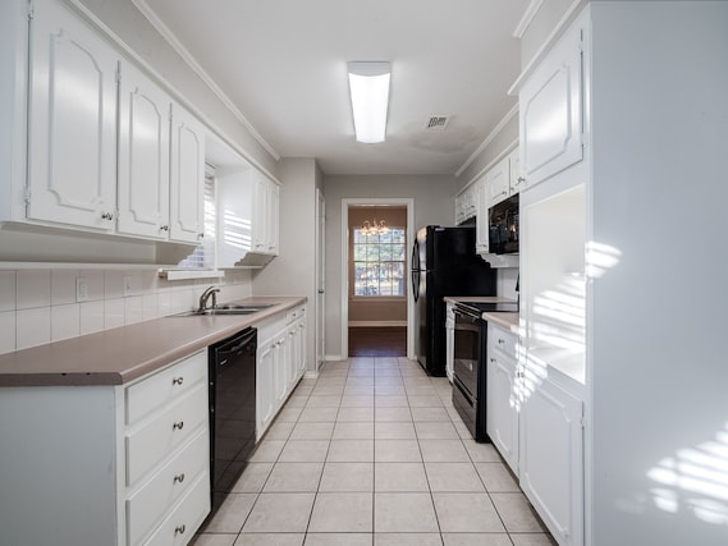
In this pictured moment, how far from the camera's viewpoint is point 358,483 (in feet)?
7.04

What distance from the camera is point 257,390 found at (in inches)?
99.7

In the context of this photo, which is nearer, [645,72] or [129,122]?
[645,72]

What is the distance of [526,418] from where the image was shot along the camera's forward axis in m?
1.86

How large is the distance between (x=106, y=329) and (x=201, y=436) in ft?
2.51

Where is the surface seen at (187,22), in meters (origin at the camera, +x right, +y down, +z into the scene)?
(-0.93, -1.33, 2.02)

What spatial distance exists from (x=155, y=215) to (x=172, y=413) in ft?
3.24

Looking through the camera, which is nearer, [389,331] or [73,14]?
[73,14]

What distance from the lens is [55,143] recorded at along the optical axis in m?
1.32

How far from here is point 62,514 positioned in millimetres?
1211

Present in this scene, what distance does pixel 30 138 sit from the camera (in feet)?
4.06

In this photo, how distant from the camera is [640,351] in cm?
128

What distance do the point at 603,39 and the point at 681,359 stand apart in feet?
3.82

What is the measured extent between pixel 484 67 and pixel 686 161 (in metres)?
1.51

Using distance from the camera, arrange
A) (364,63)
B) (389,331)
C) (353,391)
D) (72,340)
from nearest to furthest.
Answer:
(72,340) < (364,63) < (353,391) < (389,331)

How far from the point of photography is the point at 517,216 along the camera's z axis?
8.11 feet

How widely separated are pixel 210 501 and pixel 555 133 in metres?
2.27

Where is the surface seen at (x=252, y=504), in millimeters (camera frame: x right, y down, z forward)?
(-580, 1215, 1984)

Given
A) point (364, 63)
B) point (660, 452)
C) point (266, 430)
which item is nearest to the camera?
point (660, 452)

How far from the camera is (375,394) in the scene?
3711 mm

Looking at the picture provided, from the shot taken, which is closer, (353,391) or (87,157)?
(87,157)

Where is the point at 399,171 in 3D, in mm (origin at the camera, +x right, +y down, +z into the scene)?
(485, -1341, 4955)

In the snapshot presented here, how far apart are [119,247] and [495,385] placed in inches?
90.7
